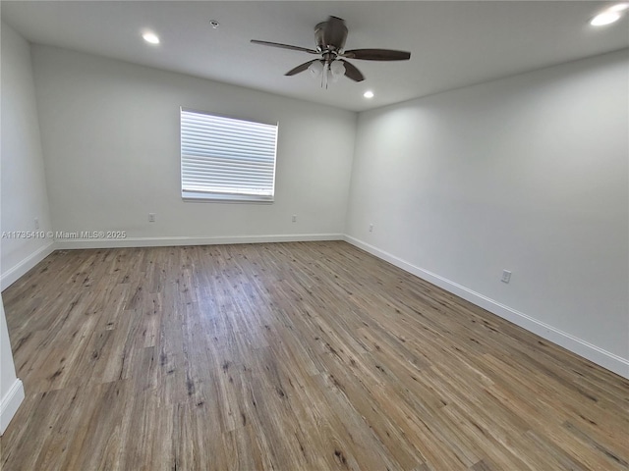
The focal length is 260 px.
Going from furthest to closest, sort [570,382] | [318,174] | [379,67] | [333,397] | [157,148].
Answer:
[318,174] → [157,148] → [379,67] → [570,382] → [333,397]

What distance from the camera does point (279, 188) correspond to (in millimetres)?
4676

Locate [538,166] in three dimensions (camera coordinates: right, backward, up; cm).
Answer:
(215, -254, 67)

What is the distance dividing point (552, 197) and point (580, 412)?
1741 millimetres

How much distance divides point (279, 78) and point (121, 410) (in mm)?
3644

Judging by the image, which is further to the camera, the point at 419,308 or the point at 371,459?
the point at 419,308

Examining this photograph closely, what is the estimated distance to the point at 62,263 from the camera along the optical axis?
10.4 feet

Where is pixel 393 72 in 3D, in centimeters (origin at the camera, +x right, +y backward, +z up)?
(86, -288, 178)

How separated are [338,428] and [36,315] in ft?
8.29

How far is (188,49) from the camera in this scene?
280 cm

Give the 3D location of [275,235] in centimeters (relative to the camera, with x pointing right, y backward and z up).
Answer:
(-71, -486, -1)

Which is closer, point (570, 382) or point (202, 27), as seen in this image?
point (570, 382)

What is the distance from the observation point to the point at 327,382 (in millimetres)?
1729

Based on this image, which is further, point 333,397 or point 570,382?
point 570,382

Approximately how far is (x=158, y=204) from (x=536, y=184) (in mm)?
4681

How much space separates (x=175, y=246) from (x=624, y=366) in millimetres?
5096

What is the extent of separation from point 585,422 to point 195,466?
221 centimetres

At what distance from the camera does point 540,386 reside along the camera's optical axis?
187 cm

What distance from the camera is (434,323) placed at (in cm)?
257

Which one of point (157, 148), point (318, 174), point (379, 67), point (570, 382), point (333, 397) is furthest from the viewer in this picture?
point (318, 174)

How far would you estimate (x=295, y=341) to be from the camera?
211 cm

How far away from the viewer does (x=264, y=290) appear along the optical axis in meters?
2.94

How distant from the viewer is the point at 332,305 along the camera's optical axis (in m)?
2.73
